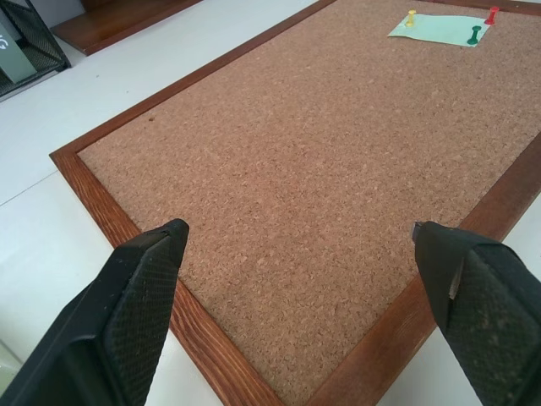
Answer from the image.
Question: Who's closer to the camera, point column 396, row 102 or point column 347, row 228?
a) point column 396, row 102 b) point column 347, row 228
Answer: b

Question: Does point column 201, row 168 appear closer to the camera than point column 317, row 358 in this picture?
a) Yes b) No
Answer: b

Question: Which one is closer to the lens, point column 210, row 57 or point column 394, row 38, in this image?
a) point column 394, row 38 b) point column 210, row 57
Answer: a

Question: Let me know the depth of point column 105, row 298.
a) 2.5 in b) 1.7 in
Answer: a

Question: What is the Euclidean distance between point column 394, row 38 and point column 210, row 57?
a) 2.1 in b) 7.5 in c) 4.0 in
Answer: b

